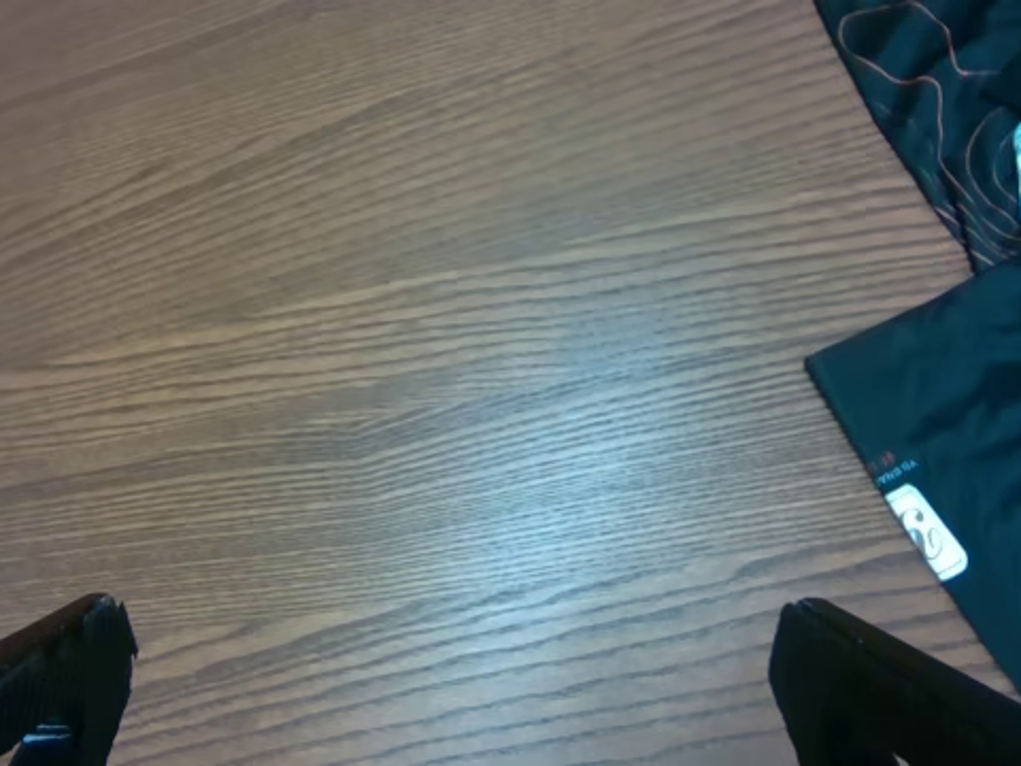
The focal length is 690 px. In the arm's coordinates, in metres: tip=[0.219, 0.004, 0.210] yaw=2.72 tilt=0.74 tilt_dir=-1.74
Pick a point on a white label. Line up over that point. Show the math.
White label: pixel (947, 556)
Going straight down, the gripper lands at: (564, 601)
Offset right in the picture ~ 0.150 m
Offset up in the picture ~ 0.017 m
Picture right, in the arm's axes = (cos(yaw), sin(yaw)) = (cos(2.72), sin(2.72)) = (-0.912, 0.409)
Picture up, in the arm's axes = (-sin(yaw), cos(yaw)) = (-0.409, -0.912)
Move = offset right * picture right + offset up * picture up = 0.150 * (-0.912, 0.409) + 0.017 * (-0.409, -0.912) = (-0.144, 0.046) m
Goal = tip + move = (0.219, 0.004) + (-0.144, 0.046) = (0.075, 0.050) m
Length of the move = sqrt((-0.144)**2 + 0.046**2) = 0.151 m
Lined up already (within 0.02 m)? 0.151 >= 0.02, so no
